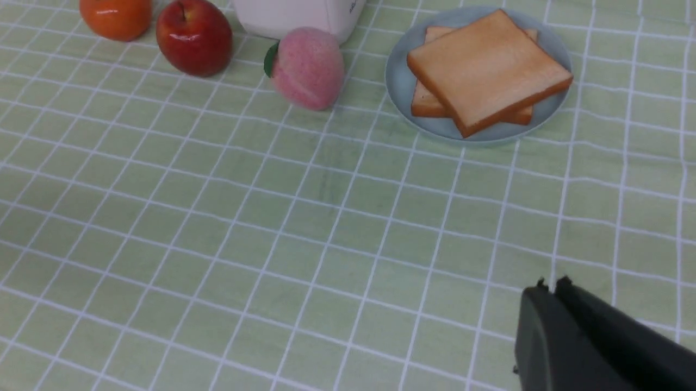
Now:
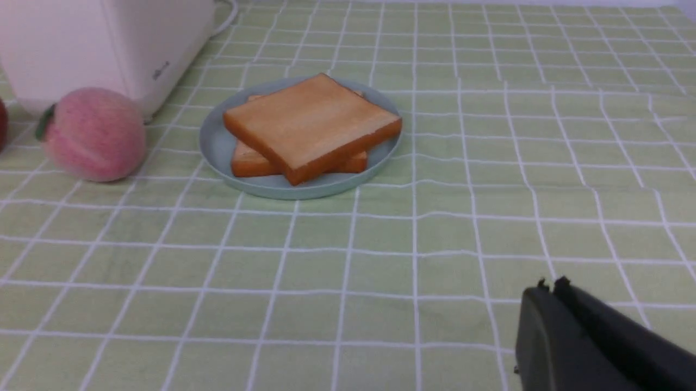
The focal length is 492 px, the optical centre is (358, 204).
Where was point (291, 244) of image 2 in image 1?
[456, 190]
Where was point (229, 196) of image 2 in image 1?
[408, 134]
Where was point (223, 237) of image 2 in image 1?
[403, 174]
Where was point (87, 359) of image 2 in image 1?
[315, 259]
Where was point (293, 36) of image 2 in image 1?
out of view
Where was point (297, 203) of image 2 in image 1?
[463, 149]
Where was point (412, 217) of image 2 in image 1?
[564, 178]
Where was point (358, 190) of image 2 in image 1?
[518, 142]
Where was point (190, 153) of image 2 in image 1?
[375, 84]
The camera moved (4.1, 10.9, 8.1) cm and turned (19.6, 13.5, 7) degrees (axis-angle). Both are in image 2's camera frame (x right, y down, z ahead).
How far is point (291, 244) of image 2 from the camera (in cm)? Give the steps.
In image 1: (456, 190)
Lens distortion: small
Without the rotation = (456, 190) rotated by (-19.6, -13.5, -7) degrees = (348, 357)
Parallax in y = 357 - 244 = 113 px
Pixels from centre = 357 - 204 = 153 px
Depth = (focal length · move down - pixels from centre · move ahead) / parallax = (492 · 10.9 - 153 · 8.1) / 113 = (5362.8 - 1239.3) / 113 = 4123.5 / 113 = 36.5 cm
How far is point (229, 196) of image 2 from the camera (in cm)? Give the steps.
In image 1: (408, 134)
Lens distortion: small
Without the rotation = (408, 134) rotated by (-19.6, -13.5, -7) degrees = (292, 306)
Parallax in y = 306 - 196 = 110 px
Pixels from centre = 306 - 204 = 102 px
Depth = (focal length · move down - pixels from centre · move ahead) / parallax = (492 · 10.9 - 102 · 8.1) / 110 = (5362.8 - 826.2) / 110 = 4536.6 / 110 = 41.2 cm
